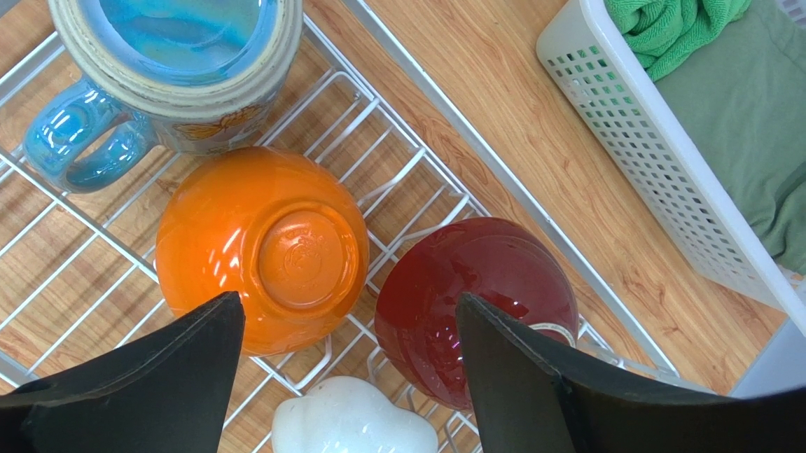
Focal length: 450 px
To tow the orange bowl seen at (261, 247) closer to the centre of the photo, which side of it should the rope be tied to, left or right?
(A) right
(B) left
(A)

If this photo were rotated 360 degrees, which side would the light-blue mug be on, right or left?
(A) right
(B) left
(B)

To fix the centring error on the light-blue mug, should the camera be rotated right or left?
(A) right
(B) left
(B)

